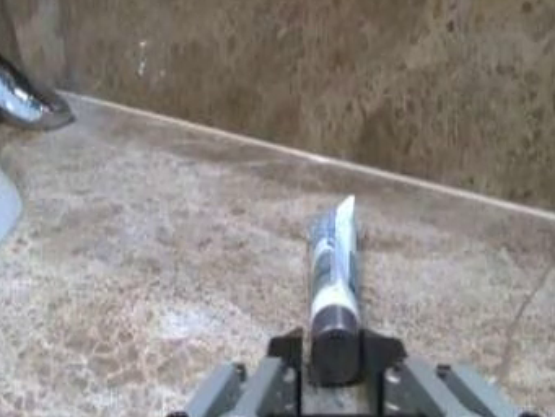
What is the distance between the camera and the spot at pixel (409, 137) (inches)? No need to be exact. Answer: Its depth is about 14 inches.
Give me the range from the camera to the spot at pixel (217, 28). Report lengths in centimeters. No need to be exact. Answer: It's roughly 45 centimeters from the lens.
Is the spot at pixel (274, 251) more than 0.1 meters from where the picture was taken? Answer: yes
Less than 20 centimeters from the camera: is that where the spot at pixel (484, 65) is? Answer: no
